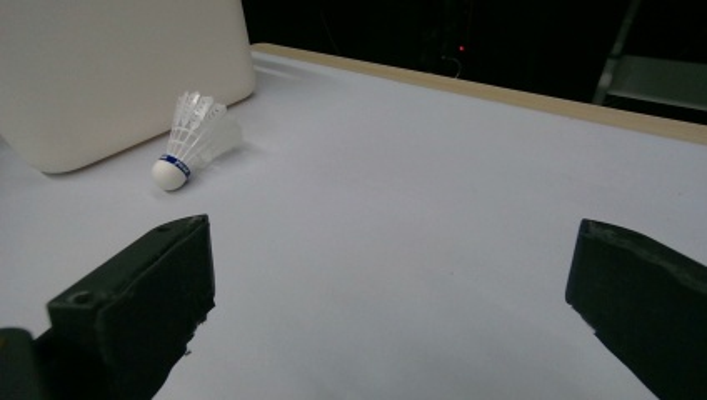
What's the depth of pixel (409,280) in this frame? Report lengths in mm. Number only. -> 213
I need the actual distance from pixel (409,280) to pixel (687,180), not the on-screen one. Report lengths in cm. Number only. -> 22.1
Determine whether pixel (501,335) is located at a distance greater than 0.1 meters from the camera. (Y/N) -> Y.
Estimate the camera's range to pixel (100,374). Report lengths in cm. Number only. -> 5.6
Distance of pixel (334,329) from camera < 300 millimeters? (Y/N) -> Y.
